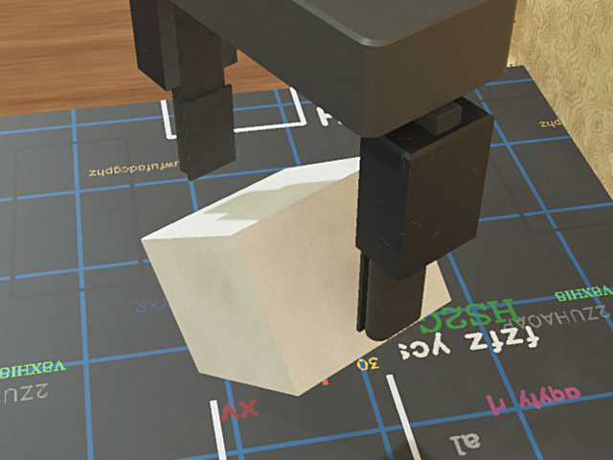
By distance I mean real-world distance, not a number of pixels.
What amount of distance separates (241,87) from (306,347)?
71.4 centimetres

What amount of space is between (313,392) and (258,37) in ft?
0.657

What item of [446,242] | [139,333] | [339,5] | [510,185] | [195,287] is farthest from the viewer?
[510,185]

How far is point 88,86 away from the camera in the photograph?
3.183ft

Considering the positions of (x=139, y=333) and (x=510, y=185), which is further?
(x=510, y=185)

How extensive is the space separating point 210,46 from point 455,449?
185 mm

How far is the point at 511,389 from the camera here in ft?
1.391

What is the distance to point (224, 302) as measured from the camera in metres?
0.332

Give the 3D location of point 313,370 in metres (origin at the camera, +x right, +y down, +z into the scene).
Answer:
(0.002, 0.045, 0.319)

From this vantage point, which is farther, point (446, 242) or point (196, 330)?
point (196, 330)

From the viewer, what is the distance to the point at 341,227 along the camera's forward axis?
32.6cm

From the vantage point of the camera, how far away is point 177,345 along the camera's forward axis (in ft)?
1.440

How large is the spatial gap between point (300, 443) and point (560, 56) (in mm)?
280

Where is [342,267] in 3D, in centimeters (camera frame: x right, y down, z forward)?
(1.2, 1.2, 32.5)

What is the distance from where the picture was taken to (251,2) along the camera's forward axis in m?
0.255

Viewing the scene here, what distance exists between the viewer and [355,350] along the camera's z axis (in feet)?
1.073

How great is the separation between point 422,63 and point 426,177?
0.032 metres

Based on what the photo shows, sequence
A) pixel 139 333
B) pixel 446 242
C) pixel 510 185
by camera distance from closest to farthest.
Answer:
1. pixel 446 242
2. pixel 139 333
3. pixel 510 185

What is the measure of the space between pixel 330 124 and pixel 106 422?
0.228m

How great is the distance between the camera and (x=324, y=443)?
40.2cm

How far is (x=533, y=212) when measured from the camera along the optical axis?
510 mm

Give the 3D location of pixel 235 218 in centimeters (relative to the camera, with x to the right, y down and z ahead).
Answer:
(-2.4, -0.4, 33.1)

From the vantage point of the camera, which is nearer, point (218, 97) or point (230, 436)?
point (218, 97)
